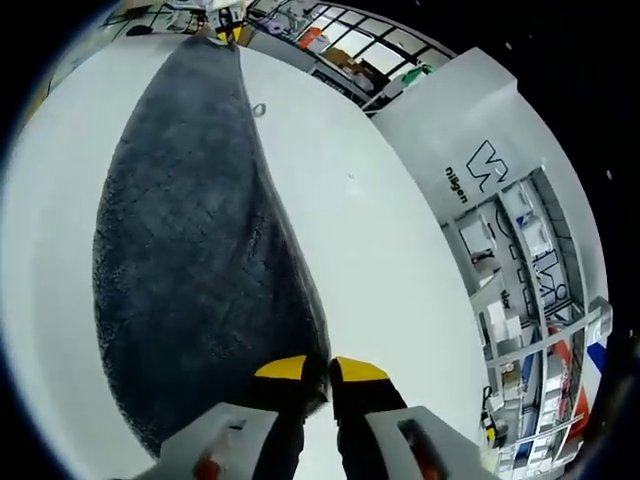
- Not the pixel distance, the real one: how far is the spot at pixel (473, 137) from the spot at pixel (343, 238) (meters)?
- ~2.520 meters
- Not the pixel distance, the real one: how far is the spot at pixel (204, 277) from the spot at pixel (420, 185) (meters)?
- ~2.488 meters
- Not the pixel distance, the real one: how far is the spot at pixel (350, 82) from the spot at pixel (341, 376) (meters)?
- ~2.606 meters
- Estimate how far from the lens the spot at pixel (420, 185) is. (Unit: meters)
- ~2.135 meters
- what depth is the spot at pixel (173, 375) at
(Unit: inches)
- ~3.4 inches
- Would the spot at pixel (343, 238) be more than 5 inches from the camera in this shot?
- yes
